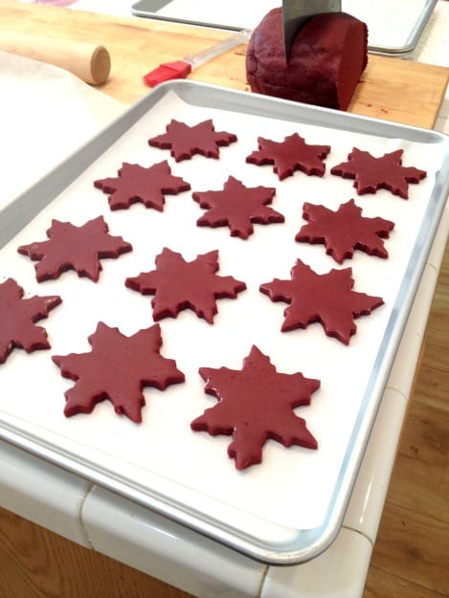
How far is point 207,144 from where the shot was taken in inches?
36.8

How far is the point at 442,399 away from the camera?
1.51m

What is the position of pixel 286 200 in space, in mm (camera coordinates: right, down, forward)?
(89, -141, 860)

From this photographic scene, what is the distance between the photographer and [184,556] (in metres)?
0.47

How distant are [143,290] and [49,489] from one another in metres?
0.26

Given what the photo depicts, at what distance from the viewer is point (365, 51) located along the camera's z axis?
3.52ft

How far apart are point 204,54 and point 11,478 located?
2.97ft

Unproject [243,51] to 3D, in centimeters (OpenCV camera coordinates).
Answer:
(4, -49, 120)

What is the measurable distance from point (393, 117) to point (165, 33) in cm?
53

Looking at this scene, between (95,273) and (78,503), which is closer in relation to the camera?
(78,503)

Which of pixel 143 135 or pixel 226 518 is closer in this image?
pixel 226 518

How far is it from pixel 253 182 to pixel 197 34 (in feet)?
1.81

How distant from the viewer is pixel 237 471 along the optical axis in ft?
1.72

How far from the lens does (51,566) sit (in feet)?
2.26

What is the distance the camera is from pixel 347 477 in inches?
18.7

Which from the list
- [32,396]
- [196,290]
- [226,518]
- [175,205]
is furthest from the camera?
[175,205]

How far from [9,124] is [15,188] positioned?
0.19 metres

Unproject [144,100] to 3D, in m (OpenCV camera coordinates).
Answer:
(-0.13, -0.33, 0.99)

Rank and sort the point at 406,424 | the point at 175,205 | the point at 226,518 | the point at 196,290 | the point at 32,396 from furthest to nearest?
the point at 406,424 → the point at 175,205 → the point at 196,290 → the point at 32,396 → the point at 226,518

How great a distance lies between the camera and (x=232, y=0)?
4.71 feet

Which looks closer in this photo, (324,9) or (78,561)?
(78,561)

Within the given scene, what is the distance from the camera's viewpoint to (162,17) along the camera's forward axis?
1332mm

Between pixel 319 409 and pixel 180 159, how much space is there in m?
0.49
